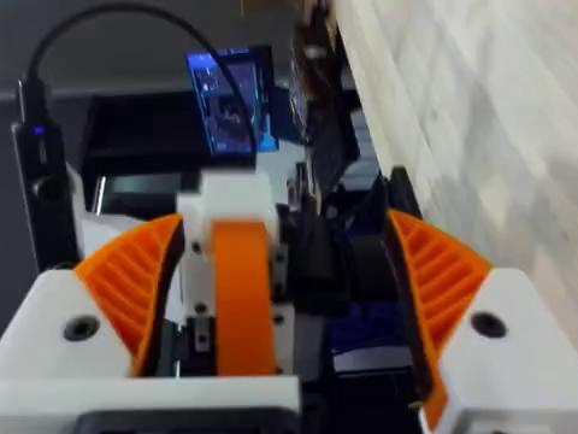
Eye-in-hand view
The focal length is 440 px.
- Work out how far the spot at column 252, row 84 is from the camera's viewpoint. (in centimeters) Use a full sentence.
- Relative to the camera, the spot at column 252, row 84 sits at a depth of 186cm.
- Depth check: which is nearer the camera, the spot at column 577, row 17 or the spot at column 178, row 93? Use a full sentence.
- Of the spot at column 577, row 17 and the spot at column 178, row 93, nearest the camera position is the spot at column 577, row 17.
- What is the depth value of the spot at column 89, row 119 (centimeters)? Use a full sentence.
- Along the camera's viewing axis, the spot at column 89, row 119 is 280cm out.
- Can you estimate how far the spot at column 178, row 75 is from the spot at column 344, row 276 (centimeters)? Use a full sentence.
- The 3D distance between the spot at column 344, row 276 and the spot at column 178, row 75 comes to 295cm.
- When you look at this photo, can you tell me which of the two, the spot at column 178, row 75 or the spot at column 344, row 125, is positioned farther away from the camera that took it? Use a full sentence.
- Of the spot at column 178, row 75 and the spot at column 344, row 125, the more remote from the camera is the spot at column 178, row 75.
- Tell me how far it is between the spot at column 252, row 84 and the spot at column 577, row 17. (in centimeters) Use a full sentence.
- Between the spot at column 252, row 84 and the spot at column 577, row 17, the distance is 175cm.
- What's the depth of the spot at column 344, row 276 in this frame (centimeters)? Use a full sentence.
- The spot at column 344, row 276 has a depth from the camera of 37cm.
